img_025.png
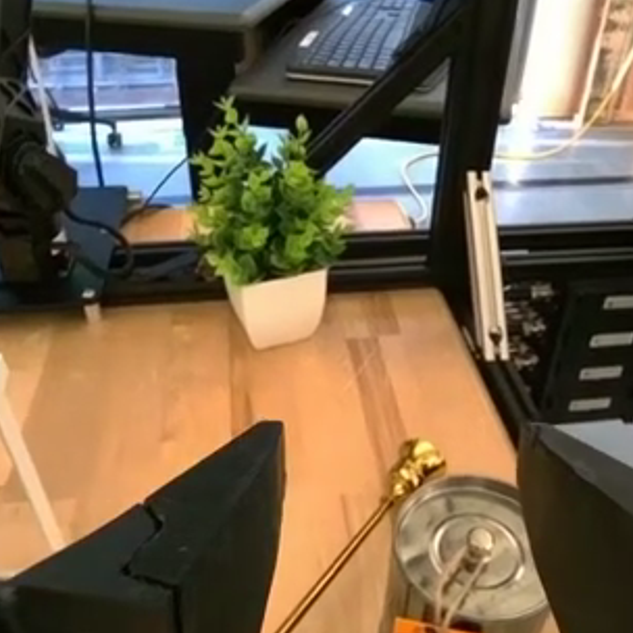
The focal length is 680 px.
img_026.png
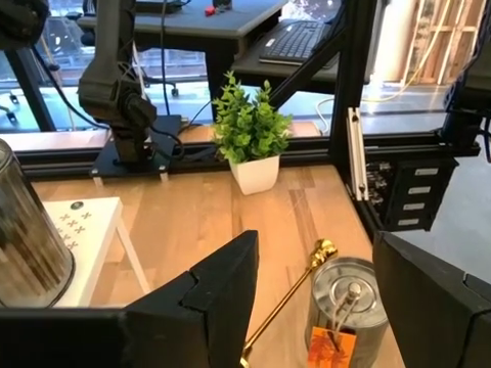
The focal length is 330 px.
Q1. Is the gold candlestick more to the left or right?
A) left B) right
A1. B

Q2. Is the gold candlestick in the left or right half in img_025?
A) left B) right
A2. B

